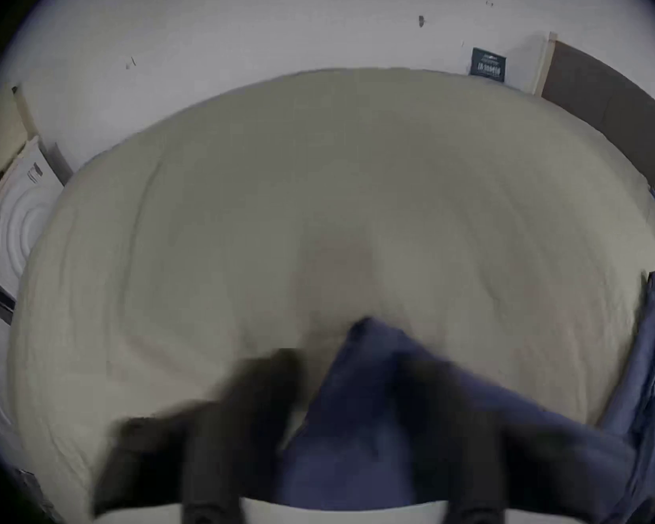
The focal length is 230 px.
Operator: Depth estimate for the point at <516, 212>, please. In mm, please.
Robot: 141
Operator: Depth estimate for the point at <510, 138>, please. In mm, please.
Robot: 211
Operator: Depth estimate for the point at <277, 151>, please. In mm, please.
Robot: 210
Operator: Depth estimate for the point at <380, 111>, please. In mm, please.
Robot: 252
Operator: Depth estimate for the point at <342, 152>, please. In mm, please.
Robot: 195
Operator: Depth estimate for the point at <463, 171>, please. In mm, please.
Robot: 170
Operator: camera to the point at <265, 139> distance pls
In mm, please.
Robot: 230
